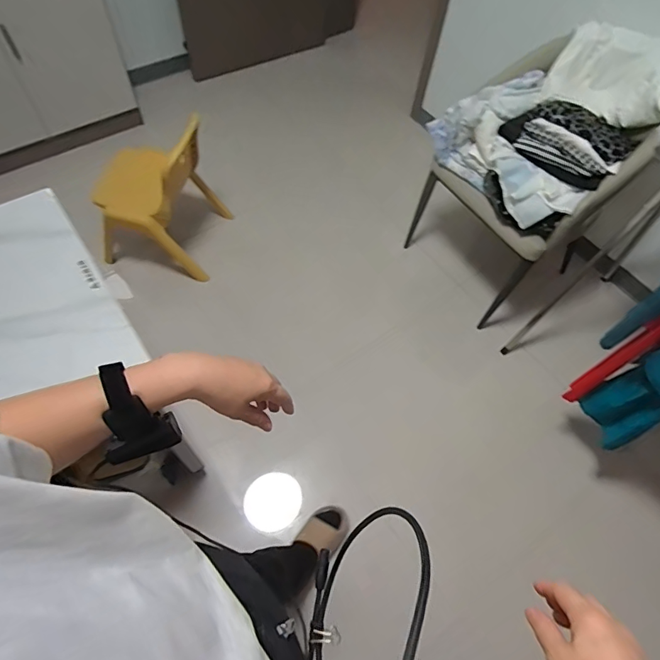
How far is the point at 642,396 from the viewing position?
112.2 cm

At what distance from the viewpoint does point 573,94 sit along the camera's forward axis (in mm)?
1448

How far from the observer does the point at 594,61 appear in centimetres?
141.3

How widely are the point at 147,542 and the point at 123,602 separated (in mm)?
62

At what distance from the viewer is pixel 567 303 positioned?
6.002ft

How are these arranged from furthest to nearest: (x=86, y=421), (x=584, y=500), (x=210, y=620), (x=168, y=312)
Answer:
(x=168, y=312) → (x=584, y=500) → (x=86, y=421) → (x=210, y=620)

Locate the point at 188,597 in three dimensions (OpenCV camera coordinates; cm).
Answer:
(-10.6, 19.9, 33.7)

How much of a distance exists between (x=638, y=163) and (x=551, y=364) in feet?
2.358

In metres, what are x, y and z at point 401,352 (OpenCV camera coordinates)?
(0.275, 0.088, 1.728)

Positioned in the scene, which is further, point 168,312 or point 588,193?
point 168,312

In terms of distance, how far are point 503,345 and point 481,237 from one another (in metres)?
0.464

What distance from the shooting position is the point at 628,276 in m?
1.841

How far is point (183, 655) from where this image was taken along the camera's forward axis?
28.6 centimetres

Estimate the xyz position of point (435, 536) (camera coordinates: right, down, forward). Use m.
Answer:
(0.380, 0.744, 1.631)

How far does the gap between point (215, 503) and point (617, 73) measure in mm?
1826

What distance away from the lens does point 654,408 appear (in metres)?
1.105

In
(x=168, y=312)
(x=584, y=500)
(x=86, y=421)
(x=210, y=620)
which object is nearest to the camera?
(x=210, y=620)

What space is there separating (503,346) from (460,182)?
0.617 metres

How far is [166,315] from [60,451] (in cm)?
178.7

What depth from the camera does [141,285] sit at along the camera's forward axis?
1.951m

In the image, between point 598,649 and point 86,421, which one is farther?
point 86,421

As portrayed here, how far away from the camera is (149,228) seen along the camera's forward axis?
1.651m

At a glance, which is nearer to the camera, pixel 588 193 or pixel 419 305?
pixel 588 193
